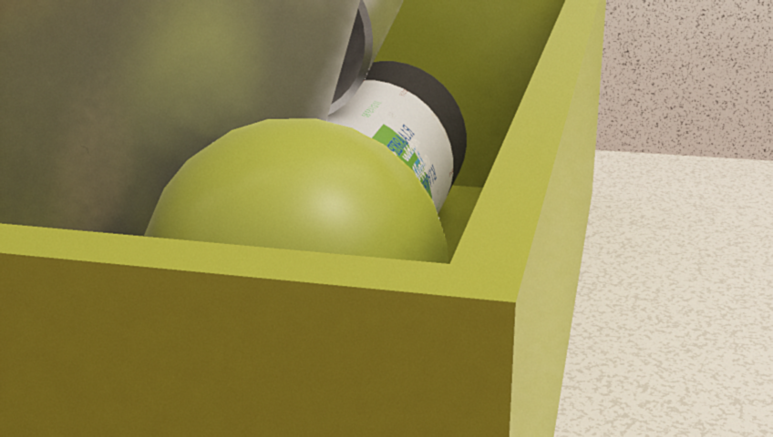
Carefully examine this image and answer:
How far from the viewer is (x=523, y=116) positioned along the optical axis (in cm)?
28.2

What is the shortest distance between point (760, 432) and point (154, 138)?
22.1cm

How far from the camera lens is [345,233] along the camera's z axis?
248 mm

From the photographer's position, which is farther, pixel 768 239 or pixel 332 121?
pixel 768 239

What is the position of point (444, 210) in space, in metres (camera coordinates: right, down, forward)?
(0.029, -0.004, 0.552)

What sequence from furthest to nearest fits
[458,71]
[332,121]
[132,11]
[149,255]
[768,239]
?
[458,71] → [768,239] → [332,121] → [132,11] → [149,255]

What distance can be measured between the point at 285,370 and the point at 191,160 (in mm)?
92

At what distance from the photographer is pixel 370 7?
0.416 meters

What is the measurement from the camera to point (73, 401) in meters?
0.206

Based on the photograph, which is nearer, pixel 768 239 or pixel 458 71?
pixel 768 239

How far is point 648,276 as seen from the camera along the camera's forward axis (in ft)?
1.588

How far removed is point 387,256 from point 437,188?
0.683 ft

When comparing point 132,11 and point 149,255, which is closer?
point 149,255

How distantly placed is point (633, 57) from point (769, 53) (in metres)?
0.099

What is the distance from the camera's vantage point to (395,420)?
0.192 m

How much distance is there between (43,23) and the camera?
254 millimetres

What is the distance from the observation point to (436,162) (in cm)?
46.2

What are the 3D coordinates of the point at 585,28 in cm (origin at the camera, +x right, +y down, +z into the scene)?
(7.0, -6.7, 39.0)

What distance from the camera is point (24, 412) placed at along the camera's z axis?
0.209 m

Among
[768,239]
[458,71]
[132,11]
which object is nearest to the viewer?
[132,11]

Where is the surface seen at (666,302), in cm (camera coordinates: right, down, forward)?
(11.7, 3.5, 45.9)
